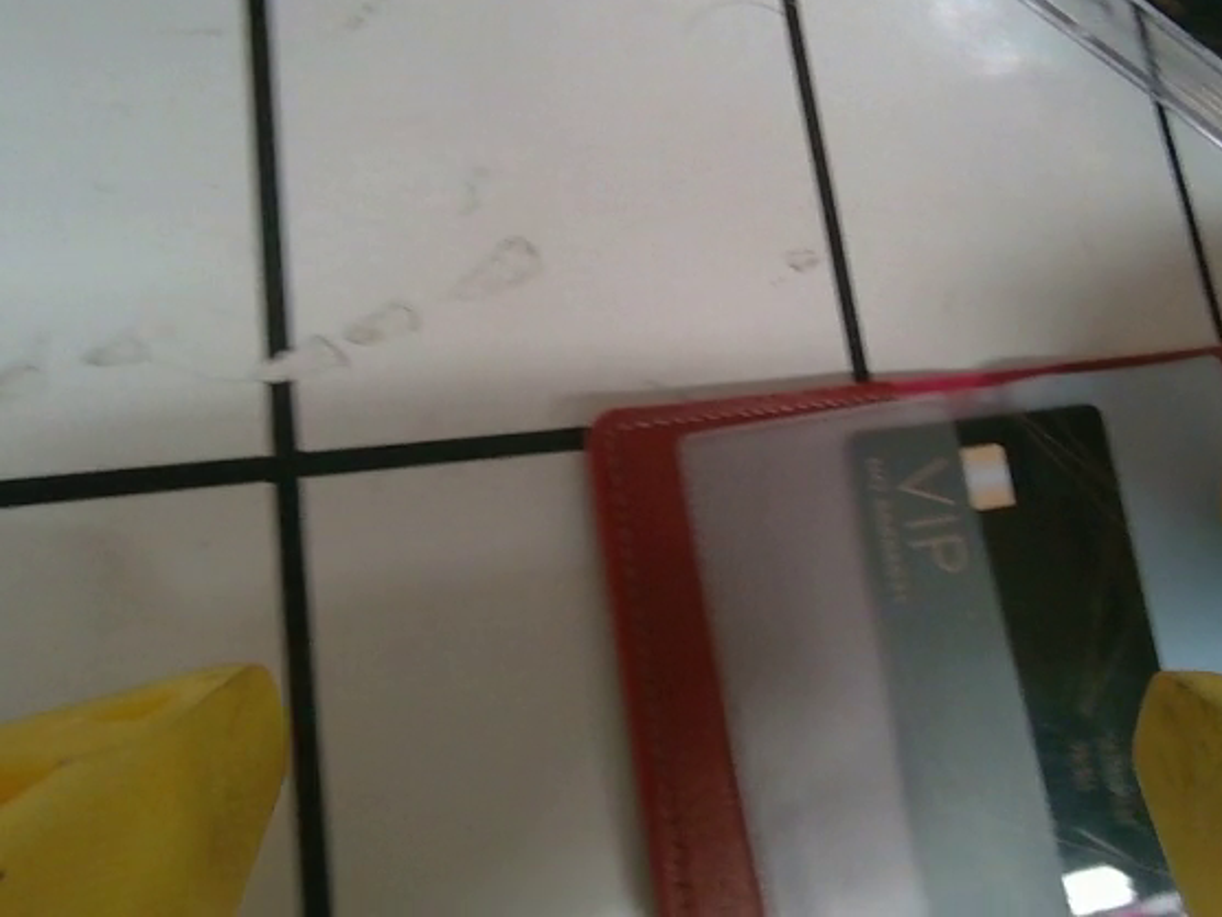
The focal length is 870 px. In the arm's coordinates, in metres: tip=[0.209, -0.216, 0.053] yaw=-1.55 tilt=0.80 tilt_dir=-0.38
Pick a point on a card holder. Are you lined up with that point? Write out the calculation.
Card holder: at (661, 700)
Where the gripper would land if lowered straight down: (598, 684)
Gap right in the picture ~ 0.009 m
Gap up in the picture ~ -0.002 m
Picture right, in the arm's axes = (cos(yaw), sin(yaw)) = (cos(-1.55), sin(-1.55)) = (0.021, -1.000)
Picture up, in the arm's axes = (-sin(yaw), cos(yaw)) = (1.000, 0.021)
Move = gap right * picture right + gap up * picture up = 0.009 * (0.021, -1.000) + (-0.002) * (1.000, 0.021) = (-0.002, -0.009) m
New position = tip + move = (0.209, -0.216) + (-0.002, -0.009) = (0.207, -0.225) m
Distance to move = sqrt((-0.002)**2 + (-0.009)**2) = 0.009 m
Lined up (within 0.02 m)? 0.009 < 0.02, so yes
